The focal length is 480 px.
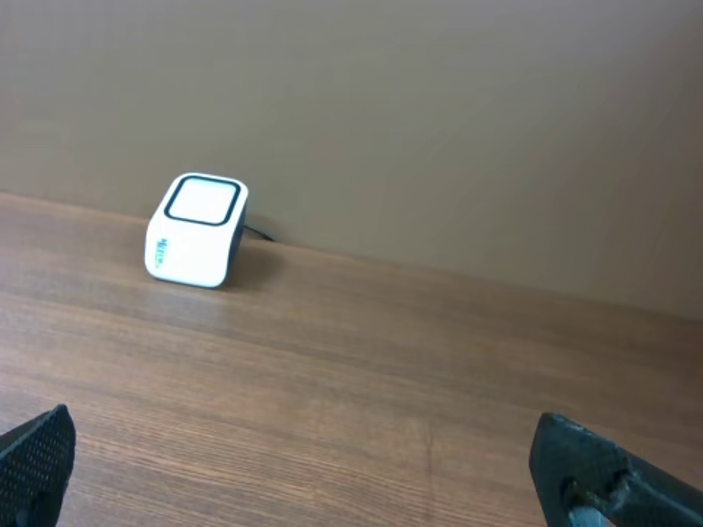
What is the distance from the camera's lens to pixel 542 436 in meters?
0.095

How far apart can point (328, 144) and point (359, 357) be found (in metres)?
0.278

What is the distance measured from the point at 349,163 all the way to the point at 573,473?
538mm

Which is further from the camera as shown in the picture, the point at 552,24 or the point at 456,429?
the point at 552,24

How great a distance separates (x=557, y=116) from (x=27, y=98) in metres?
0.656

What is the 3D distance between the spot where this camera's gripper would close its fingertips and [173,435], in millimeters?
262

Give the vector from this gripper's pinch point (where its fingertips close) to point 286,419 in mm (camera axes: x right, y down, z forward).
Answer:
(-39, 82, 258)

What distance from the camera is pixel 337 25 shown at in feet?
1.738

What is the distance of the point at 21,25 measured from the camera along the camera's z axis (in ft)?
1.761

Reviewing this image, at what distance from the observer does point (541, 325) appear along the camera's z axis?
56.8cm

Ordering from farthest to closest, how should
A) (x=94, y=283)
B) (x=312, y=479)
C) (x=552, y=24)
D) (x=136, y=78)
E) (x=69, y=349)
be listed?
(x=136, y=78)
(x=552, y=24)
(x=94, y=283)
(x=69, y=349)
(x=312, y=479)

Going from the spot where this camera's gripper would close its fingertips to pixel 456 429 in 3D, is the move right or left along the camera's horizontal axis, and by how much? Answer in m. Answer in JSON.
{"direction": "right", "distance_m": 0.091}

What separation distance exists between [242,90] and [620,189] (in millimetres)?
467

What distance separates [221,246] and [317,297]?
119mm

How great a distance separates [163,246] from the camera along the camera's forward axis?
1.578 ft

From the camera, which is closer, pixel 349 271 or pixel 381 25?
pixel 381 25

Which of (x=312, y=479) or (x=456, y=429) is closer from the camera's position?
(x=312, y=479)

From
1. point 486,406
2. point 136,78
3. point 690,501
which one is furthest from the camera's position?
point 136,78

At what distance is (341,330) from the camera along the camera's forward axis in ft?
1.565

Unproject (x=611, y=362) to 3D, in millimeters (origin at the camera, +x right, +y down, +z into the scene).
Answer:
(269, 103, 523)

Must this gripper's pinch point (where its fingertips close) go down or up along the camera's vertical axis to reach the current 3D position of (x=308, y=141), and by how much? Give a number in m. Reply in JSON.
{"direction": "up", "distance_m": 0.186}

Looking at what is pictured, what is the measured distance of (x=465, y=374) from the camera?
17.73 inches

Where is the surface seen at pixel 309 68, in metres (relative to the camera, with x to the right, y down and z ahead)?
(-0.049, -0.228, 0.550)

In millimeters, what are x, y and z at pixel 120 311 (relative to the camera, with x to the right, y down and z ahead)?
(-220, 46, 433)

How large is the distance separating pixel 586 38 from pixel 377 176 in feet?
0.866

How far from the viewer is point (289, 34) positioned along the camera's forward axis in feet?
1.755

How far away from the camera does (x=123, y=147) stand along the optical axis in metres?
0.597
